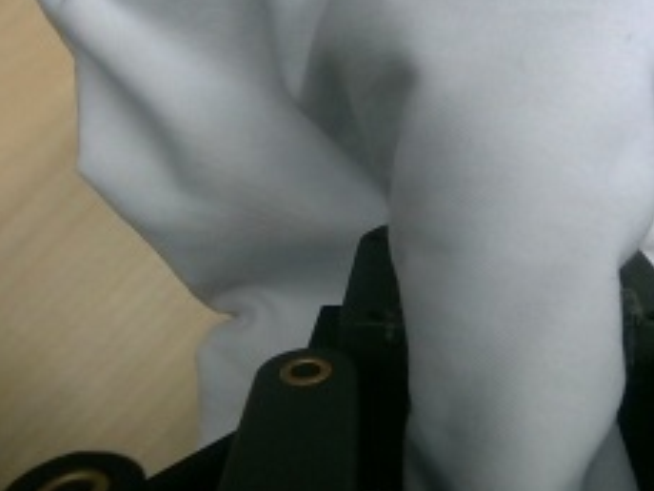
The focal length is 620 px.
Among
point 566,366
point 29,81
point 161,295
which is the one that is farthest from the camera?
point 29,81

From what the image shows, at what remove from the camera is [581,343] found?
0.063 m

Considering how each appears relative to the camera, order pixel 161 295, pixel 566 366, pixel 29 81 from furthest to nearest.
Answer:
pixel 29 81, pixel 161 295, pixel 566 366

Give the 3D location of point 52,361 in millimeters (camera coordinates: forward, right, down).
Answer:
(261, -103, 44)

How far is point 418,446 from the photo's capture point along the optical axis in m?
0.075

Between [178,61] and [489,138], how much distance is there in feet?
0.227

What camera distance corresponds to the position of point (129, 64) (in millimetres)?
116

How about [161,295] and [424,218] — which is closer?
[424,218]

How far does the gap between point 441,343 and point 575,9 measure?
0.141ft

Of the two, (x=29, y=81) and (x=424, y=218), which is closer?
(x=424, y=218)

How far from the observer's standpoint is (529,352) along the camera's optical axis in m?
0.064

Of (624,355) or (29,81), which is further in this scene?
(29,81)

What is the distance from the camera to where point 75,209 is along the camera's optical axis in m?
0.273

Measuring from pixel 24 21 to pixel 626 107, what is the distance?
289 millimetres

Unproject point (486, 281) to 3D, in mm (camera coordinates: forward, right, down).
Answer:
(67, 18, 4)

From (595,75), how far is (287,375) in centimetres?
4.9

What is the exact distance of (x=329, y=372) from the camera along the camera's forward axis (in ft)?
0.237

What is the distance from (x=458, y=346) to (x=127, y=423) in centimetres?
21.3

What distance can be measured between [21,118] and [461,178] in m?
0.258

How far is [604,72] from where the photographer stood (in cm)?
6.6

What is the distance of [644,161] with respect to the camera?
67 millimetres

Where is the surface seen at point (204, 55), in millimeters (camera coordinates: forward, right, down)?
(116, -21, -34)

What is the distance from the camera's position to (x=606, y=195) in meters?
0.065
